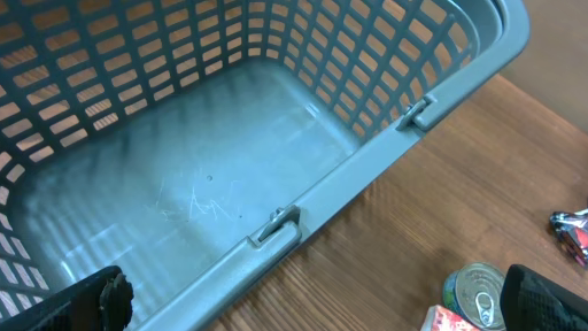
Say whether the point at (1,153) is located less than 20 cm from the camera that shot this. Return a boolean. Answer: false
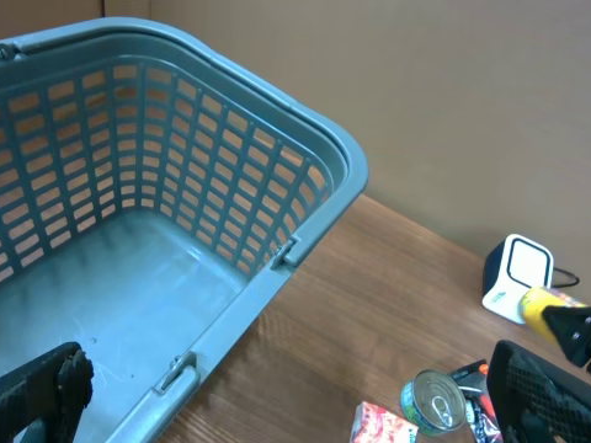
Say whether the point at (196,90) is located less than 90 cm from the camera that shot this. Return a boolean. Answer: true
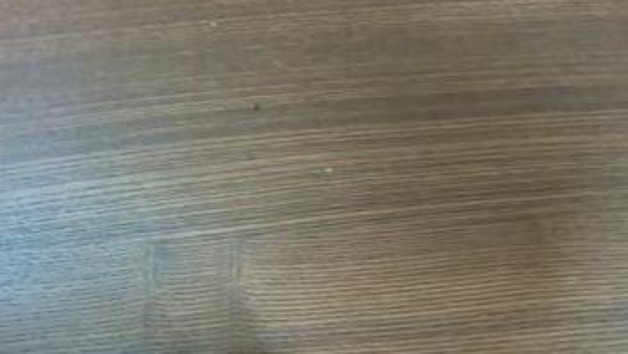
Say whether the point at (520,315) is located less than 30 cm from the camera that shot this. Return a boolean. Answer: true
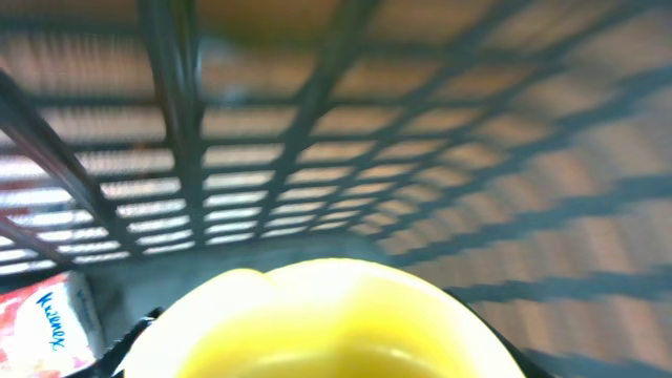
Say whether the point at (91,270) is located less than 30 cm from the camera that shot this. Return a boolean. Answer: true
